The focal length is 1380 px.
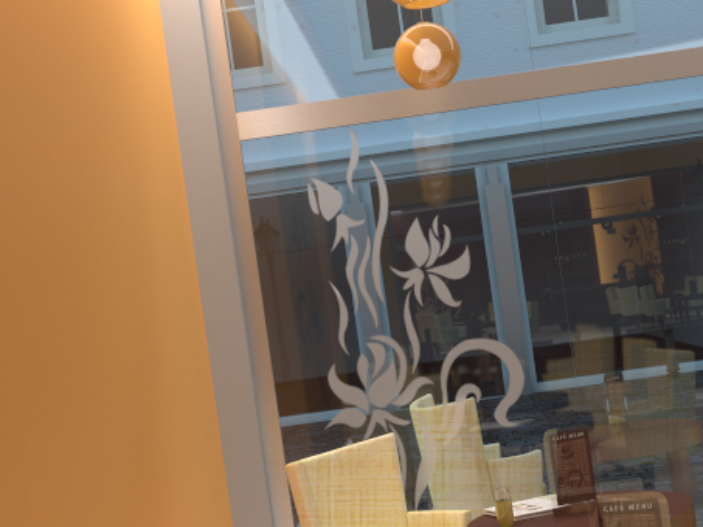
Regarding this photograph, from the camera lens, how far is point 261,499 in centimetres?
701

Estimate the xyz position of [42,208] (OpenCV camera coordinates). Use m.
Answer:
(-0.98, -0.17, 4.44)

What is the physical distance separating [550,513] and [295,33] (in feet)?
9.90

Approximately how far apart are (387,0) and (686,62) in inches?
61.3

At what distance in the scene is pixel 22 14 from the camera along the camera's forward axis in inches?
179

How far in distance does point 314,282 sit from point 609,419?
167cm

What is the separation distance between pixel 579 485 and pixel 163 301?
2.03 m

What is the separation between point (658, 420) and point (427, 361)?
1.22m

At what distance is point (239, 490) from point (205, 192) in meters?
1.53

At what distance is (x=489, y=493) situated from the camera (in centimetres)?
702

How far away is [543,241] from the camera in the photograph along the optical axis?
702 cm

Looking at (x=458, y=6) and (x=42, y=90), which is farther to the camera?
(x=458, y=6)

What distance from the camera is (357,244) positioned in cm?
709

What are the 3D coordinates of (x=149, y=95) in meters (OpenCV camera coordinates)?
(-0.94, -0.78, 6.48)

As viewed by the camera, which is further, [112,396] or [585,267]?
[585,267]

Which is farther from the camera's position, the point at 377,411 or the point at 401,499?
the point at 377,411

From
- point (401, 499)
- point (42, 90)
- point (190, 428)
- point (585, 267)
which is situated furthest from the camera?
point (585, 267)

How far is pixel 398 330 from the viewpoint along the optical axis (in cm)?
707

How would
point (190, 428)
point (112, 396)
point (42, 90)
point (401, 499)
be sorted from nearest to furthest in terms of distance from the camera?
1. point (42, 90)
2. point (112, 396)
3. point (401, 499)
4. point (190, 428)

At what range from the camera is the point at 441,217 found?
706cm

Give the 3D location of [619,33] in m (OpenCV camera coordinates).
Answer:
(1.37, -1.17, 7.01)

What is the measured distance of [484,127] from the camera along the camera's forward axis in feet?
23.1

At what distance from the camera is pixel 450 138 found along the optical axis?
23.2 ft
